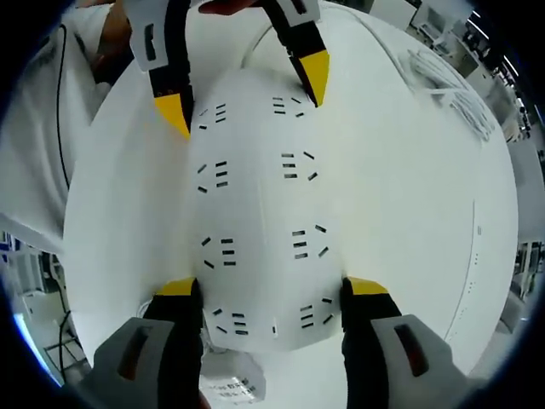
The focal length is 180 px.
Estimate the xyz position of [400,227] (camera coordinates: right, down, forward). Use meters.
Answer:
(0.110, 0.019, 0.125)

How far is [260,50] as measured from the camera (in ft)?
0.496

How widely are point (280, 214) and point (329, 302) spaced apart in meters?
0.062

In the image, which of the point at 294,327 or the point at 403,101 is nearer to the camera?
the point at 294,327

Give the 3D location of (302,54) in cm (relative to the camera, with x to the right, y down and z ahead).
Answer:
(1.9, -9.5, 8.4)

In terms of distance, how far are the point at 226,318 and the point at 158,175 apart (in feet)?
0.406

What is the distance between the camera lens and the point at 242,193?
0.331 feet

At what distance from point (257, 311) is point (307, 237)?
51 mm

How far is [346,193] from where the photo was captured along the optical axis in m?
0.129

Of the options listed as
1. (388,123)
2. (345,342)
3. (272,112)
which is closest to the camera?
(345,342)

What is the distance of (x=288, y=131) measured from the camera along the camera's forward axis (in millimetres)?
110

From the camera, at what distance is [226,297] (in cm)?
9.2

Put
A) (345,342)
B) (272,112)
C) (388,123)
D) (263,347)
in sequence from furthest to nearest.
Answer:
(388,123) → (272,112) → (263,347) → (345,342)

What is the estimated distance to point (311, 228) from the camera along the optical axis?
10.0 cm

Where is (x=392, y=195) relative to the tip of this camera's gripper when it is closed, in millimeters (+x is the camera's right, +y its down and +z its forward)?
(92, -63, 1)

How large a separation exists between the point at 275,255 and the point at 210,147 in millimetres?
79

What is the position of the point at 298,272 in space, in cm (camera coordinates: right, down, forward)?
(1.4, 3.7, 9.3)

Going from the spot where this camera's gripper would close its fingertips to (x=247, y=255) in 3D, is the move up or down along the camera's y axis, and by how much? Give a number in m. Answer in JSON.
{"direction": "up", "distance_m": 0.028}

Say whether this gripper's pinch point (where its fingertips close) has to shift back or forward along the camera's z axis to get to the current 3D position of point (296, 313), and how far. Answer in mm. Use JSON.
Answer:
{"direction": "back", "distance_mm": 39}

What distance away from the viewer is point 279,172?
103 millimetres

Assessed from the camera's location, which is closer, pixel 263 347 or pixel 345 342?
pixel 345 342

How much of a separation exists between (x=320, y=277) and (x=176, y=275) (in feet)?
0.351

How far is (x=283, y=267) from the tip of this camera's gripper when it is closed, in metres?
0.041

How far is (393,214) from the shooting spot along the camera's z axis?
12.6 centimetres

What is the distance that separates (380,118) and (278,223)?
147mm

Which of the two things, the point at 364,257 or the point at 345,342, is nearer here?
the point at 345,342

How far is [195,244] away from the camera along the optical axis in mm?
102
